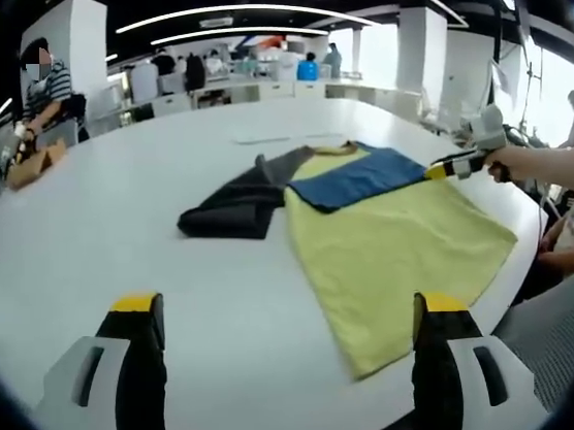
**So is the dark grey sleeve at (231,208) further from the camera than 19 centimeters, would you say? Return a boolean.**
True

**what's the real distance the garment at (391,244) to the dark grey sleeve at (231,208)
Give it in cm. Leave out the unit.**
21.1

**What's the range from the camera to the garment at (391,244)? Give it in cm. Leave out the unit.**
25.0

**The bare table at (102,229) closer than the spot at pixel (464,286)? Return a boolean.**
False

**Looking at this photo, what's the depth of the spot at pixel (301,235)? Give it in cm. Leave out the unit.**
26.8

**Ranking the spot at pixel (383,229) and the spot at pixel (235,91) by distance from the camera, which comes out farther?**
spot at pixel (235,91)

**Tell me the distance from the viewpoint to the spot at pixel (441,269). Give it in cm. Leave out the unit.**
21.2

